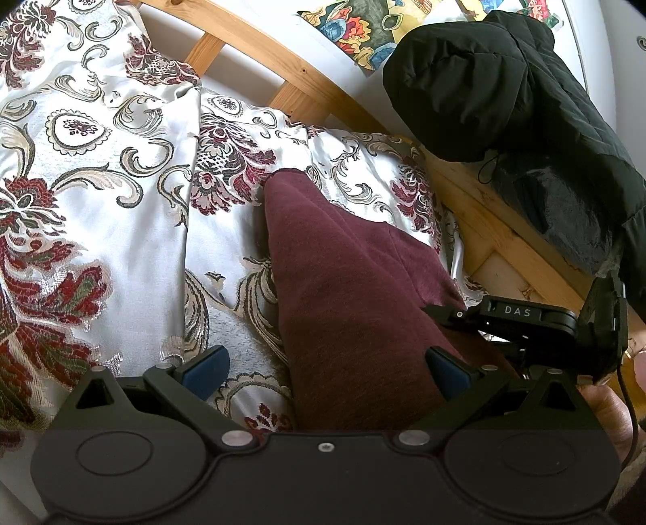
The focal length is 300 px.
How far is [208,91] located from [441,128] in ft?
1.259

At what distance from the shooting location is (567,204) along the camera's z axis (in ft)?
1.193

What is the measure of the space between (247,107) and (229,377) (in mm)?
455

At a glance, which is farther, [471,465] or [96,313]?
[96,313]

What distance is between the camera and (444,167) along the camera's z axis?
0.629 meters

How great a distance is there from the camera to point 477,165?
52.8 cm

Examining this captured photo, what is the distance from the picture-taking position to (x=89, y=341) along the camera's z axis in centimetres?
9.9

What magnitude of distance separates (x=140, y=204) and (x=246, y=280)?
95 mm

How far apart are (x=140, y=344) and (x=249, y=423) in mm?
66

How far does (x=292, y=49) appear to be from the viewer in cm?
48.7

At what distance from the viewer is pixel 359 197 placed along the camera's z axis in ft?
1.405

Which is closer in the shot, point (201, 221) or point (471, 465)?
point (471, 465)

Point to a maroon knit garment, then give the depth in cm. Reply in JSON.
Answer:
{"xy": [347, 282], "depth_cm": 18.1}

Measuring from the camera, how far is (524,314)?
0.189m

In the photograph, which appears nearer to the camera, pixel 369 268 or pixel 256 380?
pixel 256 380

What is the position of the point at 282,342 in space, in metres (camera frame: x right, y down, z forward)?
(-0.028, 0.039, 0.186)

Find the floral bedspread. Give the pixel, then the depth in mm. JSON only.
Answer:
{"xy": [101, 161], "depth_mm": 170}

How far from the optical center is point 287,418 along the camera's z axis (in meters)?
0.150

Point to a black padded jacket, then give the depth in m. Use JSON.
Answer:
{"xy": [525, 101], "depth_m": 0.341}

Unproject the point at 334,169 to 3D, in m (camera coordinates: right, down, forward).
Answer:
(0.012, -0.171, 0.448)
